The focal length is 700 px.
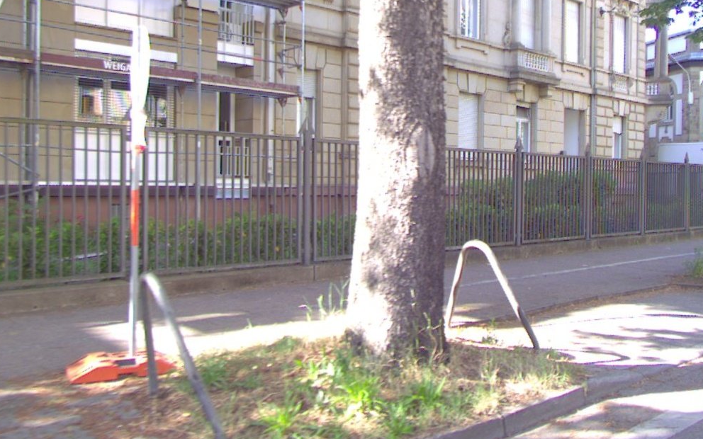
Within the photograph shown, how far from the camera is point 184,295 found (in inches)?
330

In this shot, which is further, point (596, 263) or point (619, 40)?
point (619, 40)

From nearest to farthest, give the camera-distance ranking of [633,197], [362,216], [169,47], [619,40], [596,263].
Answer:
[362,216] → [596,263] → [169,47] → [633,197] → [619,40]

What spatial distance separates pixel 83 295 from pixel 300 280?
294 cm

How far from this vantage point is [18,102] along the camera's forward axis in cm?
1280

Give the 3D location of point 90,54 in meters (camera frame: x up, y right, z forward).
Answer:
(3.11, -5.11, 13.76)

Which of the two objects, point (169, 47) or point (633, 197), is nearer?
point (169, 47)

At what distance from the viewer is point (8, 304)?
286 inches

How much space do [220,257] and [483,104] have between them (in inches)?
560

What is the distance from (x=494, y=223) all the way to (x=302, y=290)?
214 inches

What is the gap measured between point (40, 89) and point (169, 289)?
661 centimetres

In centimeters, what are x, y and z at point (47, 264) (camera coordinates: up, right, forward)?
(-46, -328, 772)

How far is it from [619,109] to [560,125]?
400cm

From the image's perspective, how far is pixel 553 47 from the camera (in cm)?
2371

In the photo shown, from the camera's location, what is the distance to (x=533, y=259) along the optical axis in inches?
501

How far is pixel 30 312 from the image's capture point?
7.30 metres

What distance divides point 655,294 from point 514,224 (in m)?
3.87

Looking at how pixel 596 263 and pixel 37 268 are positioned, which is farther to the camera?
pixel 596 263

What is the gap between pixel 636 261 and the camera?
12.7 meters

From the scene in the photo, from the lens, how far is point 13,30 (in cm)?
1269

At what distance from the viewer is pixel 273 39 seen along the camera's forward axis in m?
16.1

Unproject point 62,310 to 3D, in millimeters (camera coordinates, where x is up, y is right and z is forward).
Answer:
(-903, -3008, 7442)

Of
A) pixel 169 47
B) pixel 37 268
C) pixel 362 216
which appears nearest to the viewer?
pixel 362 216
